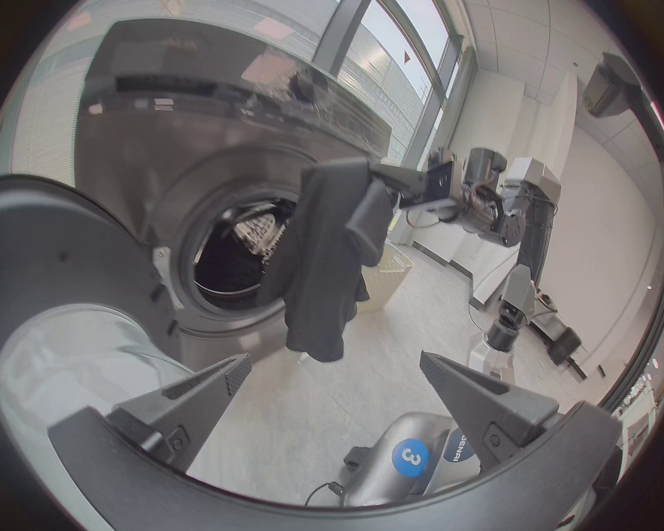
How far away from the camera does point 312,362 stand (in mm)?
674

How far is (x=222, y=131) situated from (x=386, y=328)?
106.1cm

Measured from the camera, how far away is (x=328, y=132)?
0.271m

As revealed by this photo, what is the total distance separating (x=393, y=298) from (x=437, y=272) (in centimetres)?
116.2

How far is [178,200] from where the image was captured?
184mm

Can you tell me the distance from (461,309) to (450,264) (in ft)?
4.186

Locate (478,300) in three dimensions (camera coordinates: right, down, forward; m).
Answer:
(1.570, 0.381, 1.576)

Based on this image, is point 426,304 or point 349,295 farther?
point 426,304

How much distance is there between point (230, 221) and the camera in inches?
21.09

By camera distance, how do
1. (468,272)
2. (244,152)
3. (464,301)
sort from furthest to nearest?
(468,272) → (464,301) → (244,152)

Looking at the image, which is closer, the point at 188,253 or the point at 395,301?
the point at 188,253

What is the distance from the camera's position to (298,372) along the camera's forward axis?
2.040ft

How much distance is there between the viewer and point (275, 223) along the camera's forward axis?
2.259 feet

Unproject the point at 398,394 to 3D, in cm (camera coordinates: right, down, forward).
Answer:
(28.8, 55.9, 64.6)

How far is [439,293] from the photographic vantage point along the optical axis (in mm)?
1569

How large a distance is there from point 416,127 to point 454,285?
1877mm

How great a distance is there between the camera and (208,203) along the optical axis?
22.0cm
